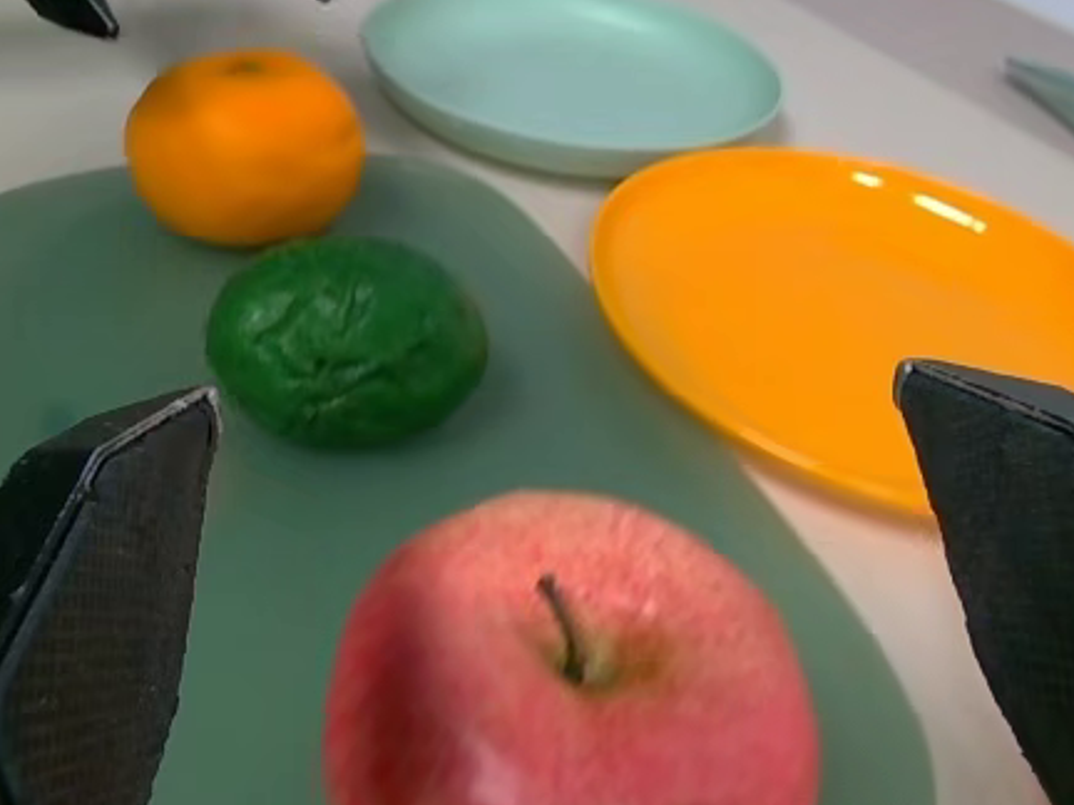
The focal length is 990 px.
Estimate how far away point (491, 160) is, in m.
0.413
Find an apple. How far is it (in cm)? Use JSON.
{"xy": [573, 724], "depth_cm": 13.0}
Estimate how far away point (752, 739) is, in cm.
13.4
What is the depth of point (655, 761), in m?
0.127
